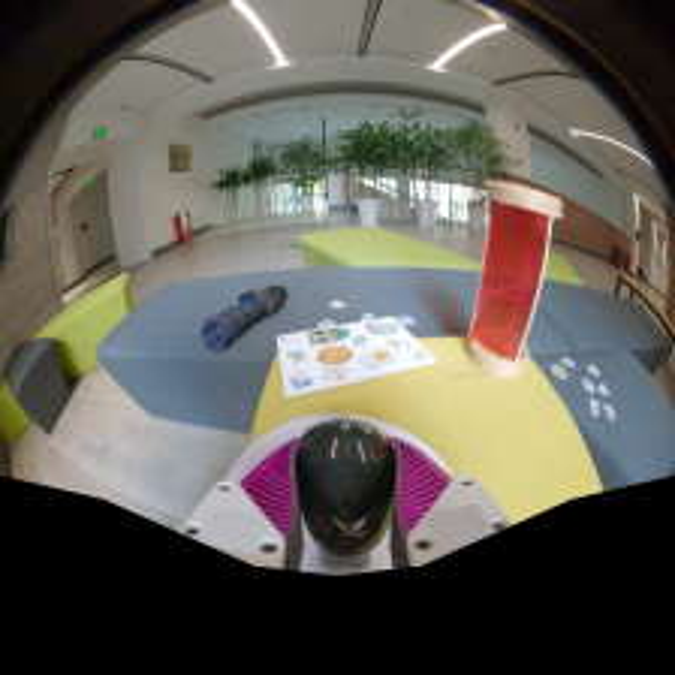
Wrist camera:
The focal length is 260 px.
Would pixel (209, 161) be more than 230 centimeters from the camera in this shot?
yes
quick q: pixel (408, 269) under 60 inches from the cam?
yes
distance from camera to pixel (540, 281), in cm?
That's 23.7 centimeters.
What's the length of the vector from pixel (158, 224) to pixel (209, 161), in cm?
It comes to 234.2 centimeters.
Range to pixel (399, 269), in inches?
Somewhere near 32.2 inches.
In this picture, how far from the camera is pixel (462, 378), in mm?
About 326 millimeters.
